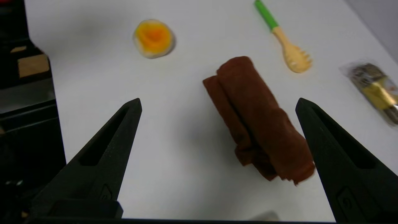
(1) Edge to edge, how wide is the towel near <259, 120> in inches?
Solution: Looks like 3.1 inches.
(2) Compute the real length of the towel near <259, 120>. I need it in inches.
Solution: Approximately 7.8 inches.
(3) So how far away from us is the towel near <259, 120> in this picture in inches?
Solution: It's about 10.9 inches away.
